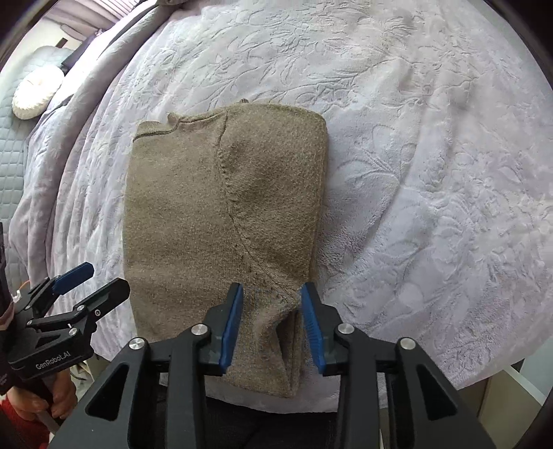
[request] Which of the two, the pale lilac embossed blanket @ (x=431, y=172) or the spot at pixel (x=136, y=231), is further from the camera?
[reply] The spot at pixel (x=136, y=231)
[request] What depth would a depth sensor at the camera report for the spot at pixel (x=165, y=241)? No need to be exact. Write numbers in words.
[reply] Eighteen centimetres
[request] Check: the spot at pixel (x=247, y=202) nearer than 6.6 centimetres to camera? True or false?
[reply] False
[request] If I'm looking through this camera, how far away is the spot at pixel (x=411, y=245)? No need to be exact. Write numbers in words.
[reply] Sixteen centimetres
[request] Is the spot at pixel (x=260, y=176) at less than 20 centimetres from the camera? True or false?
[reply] True
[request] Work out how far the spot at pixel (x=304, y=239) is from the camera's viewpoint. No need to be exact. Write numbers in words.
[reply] Fifteen centimetres
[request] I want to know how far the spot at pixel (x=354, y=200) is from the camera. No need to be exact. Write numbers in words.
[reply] Seventeen centimetres
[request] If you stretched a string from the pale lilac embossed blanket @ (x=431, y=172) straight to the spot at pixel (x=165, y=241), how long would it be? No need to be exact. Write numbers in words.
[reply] Twenty-six centimetres
